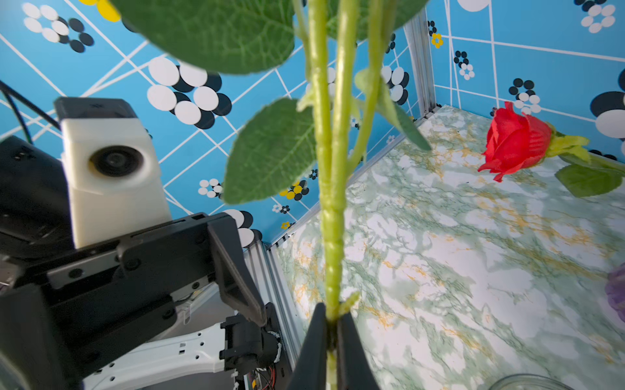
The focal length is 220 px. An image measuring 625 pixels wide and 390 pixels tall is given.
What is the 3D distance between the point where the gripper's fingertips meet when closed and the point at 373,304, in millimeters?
421

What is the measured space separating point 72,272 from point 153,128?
421 mm

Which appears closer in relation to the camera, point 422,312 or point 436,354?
point 436,354

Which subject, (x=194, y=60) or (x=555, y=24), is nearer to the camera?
(x=194, y=60)

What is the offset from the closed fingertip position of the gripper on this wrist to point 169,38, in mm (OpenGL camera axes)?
(-43, 89, 36)

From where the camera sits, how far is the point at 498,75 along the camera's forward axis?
508 millimetres

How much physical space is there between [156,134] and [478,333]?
70.5cm

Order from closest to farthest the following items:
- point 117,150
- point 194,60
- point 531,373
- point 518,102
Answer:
point 194,60 < point 117,150 < point 531,373 < point 518,102

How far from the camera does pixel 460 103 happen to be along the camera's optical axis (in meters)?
0.647

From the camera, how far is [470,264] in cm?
43.0

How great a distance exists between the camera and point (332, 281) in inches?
3.06

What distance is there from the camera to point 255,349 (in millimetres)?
428

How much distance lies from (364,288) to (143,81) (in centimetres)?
58.5

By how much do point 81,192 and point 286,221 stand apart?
0.628m

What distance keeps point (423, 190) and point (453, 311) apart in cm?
26.5

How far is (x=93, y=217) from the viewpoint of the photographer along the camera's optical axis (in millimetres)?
127

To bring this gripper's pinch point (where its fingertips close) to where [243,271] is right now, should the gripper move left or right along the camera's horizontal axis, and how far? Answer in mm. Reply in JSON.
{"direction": "left", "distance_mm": 56}

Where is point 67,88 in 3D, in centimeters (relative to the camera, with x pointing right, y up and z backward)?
(-43.4, 16.0, -36.8)

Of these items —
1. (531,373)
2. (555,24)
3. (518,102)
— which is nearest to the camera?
(531,373)

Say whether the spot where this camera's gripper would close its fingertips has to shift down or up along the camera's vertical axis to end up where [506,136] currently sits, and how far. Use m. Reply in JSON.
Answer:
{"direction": "up", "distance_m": 0.099}

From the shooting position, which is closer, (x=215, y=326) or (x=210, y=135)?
(x=215, y=326)

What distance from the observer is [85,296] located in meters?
0.130

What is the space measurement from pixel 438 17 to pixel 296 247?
67.7cm

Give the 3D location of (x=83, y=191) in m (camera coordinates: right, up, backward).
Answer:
(-0.128, 0.000, -0.115)

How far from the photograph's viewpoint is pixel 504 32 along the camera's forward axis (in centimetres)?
44.7

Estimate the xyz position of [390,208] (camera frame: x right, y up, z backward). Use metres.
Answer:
(0.174, -0.043, -0.576)

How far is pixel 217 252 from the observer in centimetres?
16.5
